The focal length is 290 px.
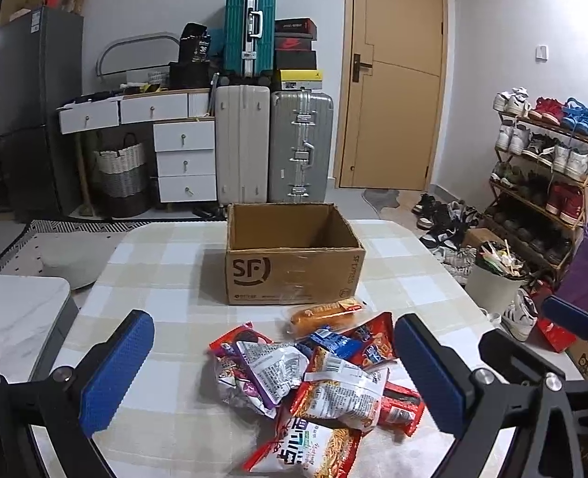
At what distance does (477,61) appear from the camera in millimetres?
1627

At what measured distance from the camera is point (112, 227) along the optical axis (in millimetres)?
1468

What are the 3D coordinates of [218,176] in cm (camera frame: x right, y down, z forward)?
(-43.4, -36.1, 159.9)

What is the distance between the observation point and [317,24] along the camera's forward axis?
1647 mm

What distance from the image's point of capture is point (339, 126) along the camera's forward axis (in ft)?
6.82

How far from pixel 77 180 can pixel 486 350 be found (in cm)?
221.6

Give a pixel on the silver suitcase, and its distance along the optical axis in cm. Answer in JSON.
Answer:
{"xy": [301, 147], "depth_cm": 157.3}

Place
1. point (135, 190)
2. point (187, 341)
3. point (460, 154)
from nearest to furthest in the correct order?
point (187, 341)
point (135, 190)
point (460, 154)

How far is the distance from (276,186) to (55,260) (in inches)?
49.07

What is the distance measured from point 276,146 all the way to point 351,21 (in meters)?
1.22

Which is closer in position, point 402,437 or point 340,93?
point 402,437

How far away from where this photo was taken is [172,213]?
1.67 meters

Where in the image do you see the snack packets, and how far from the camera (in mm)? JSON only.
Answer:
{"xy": [319, 377], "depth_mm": 272}

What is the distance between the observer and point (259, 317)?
0.42 m

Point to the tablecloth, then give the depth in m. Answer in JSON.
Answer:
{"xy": [159, 264], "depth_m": 0.509}

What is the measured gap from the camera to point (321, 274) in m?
0.42

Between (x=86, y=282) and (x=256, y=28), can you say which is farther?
(x=256, y=28)

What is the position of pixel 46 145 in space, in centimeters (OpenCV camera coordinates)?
(-151.0, -56.8, 120.7)

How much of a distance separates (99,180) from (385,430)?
1.94m

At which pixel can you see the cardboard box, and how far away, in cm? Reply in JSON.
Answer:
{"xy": [292, 264], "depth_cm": 40.7}

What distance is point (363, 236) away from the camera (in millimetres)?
666
